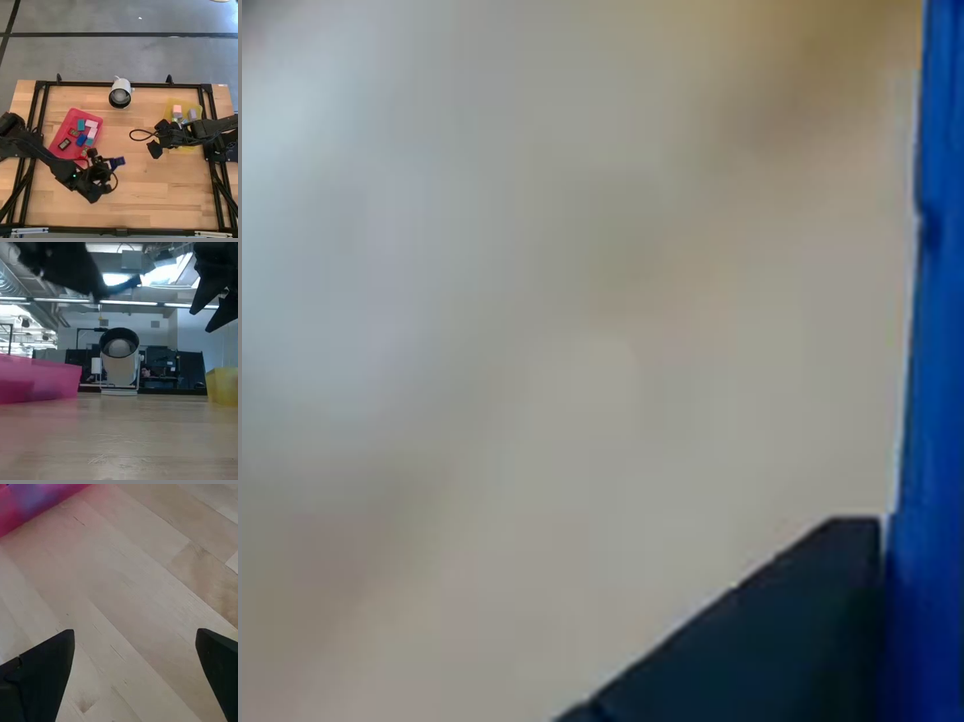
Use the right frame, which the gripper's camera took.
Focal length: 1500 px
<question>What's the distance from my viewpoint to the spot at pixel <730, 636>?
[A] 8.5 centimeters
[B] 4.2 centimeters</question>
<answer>A</answer>
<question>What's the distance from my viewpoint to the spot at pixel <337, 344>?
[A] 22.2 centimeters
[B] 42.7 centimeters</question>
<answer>B</answer>
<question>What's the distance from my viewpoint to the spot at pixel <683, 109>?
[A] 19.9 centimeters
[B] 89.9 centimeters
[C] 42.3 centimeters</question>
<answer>C</answer>
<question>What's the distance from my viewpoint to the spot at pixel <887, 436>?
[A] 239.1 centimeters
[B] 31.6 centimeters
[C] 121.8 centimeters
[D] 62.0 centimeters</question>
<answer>B</answer>
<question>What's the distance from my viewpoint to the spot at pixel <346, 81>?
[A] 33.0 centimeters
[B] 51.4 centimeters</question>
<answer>B</answer>
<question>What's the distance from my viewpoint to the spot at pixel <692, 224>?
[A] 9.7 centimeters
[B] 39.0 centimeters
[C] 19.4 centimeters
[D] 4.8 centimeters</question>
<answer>B</answer>
